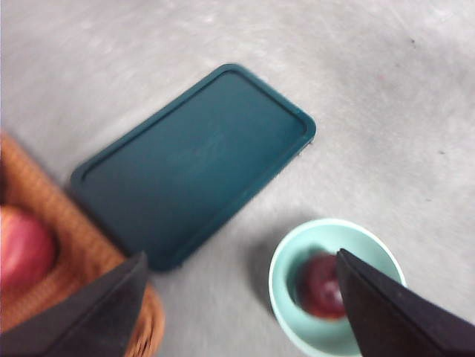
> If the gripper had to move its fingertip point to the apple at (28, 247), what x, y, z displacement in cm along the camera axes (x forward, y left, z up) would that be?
[15.3, 17.6, -2.6]
